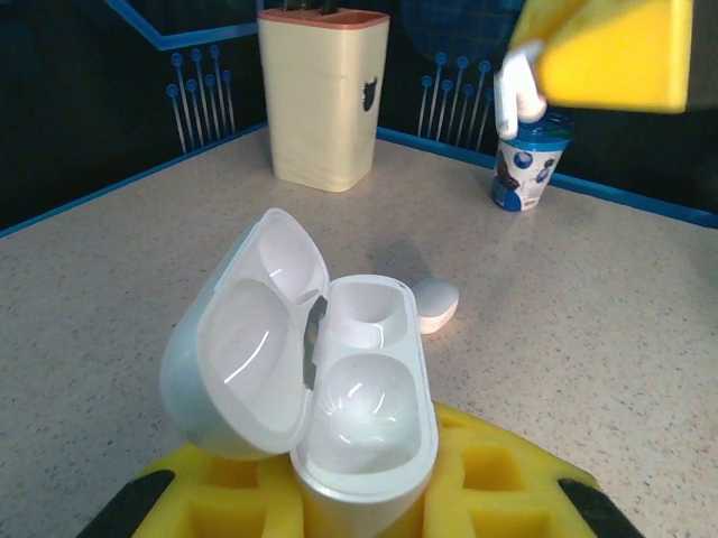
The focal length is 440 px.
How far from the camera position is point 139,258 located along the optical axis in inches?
17.67

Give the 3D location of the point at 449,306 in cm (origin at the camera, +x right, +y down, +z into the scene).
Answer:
(7.9, 3.3, 38.0)

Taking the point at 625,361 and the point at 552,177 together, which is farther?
the point at 552,177

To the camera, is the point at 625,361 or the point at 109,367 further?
the point at 625,361

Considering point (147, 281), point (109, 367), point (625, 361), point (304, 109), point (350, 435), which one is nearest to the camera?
point (350, 435)

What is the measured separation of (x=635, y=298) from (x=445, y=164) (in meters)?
0.342

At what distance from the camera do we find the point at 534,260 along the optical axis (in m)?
0.486

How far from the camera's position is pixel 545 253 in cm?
49.8

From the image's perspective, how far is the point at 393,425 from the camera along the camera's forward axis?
6.6 cm

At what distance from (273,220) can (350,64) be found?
17.85 inches

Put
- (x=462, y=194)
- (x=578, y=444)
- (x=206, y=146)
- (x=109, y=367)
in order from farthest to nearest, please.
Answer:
(x=206, y=146) > (x=462, y=194) > (x=109, y=367) > (x=578, y=444)

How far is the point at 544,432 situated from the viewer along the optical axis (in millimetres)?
313

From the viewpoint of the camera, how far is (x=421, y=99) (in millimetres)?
755

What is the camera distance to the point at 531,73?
0.427 ft

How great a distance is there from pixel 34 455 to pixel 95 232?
272 mm

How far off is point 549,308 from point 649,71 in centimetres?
33.6

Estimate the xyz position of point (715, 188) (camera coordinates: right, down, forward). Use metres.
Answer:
(0.500, -0.112, 0.606)

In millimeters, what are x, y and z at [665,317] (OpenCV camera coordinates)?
(298, 48, 420)

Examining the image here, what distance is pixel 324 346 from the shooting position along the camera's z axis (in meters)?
0.081

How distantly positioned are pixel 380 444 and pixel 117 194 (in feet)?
1.940

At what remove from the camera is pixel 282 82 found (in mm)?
519

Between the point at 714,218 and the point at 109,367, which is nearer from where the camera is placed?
the point at 109,367

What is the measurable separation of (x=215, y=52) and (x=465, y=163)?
42.4cm
